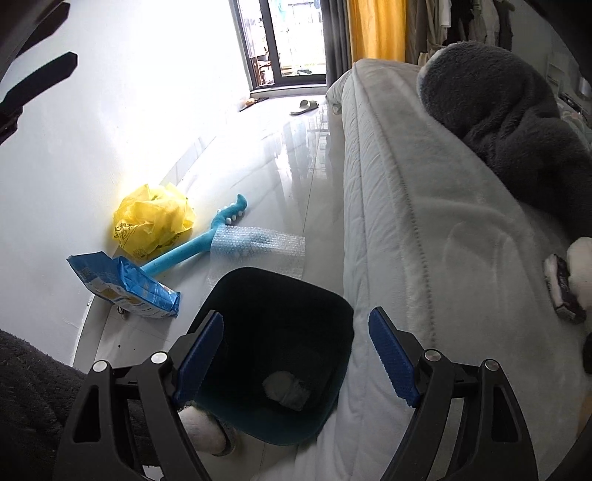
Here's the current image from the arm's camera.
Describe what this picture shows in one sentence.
A gripper is held over a dark bin on a shiny tiled floor beside a bed, with a yellow plastic bag, a blue packet, a blue stick-like object and bubble wrap lying near the wall.

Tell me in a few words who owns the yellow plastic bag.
Can't tell from the photo.

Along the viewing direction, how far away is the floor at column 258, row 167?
Approximately 1.005 m.

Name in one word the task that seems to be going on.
Tidying

